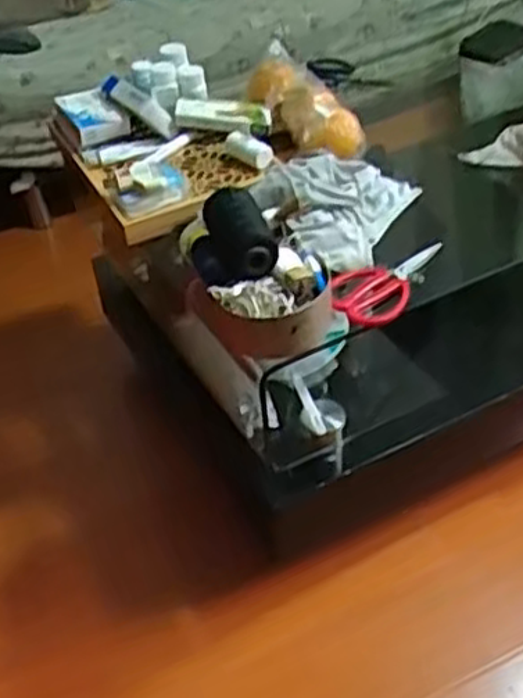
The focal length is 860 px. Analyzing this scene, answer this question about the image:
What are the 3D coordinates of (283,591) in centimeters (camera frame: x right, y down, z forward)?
(3.1, 33.8, 118.7)

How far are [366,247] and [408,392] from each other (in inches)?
14.77

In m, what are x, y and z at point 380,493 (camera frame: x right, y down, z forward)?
(0.182, 0.220, 1.303)

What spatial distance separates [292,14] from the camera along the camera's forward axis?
6.734 ft

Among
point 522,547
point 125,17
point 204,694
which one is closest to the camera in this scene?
point 204,694

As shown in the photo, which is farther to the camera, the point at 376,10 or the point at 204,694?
the point at 376,10

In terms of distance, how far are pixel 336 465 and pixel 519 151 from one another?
49.6cm

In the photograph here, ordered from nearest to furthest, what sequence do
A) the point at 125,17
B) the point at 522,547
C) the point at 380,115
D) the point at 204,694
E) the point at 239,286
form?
1. the point at 239,286
2. the point at 204,694
3. the point at 522,547
4. the point at 125,17
5. the point at 380,115

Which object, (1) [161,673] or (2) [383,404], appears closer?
(1) [161,673]

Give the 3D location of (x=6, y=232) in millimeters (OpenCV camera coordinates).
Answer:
(-601, -274, 2023)

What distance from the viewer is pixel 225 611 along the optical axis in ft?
3.851

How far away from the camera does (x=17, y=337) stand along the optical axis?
1627 millimetres

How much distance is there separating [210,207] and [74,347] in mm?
762

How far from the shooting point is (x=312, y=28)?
2092 millimetres

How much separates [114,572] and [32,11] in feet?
5.286

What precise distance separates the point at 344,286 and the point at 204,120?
15.24 inches

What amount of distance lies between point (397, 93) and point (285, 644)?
164.5 cm

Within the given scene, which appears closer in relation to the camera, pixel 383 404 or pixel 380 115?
pixel 383 404

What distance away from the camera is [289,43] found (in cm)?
207.0

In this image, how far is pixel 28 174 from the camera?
73.07 inches

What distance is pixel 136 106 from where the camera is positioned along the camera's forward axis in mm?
1253

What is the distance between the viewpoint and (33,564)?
1259 millimetres

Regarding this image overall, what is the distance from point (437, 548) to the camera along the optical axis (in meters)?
1.230
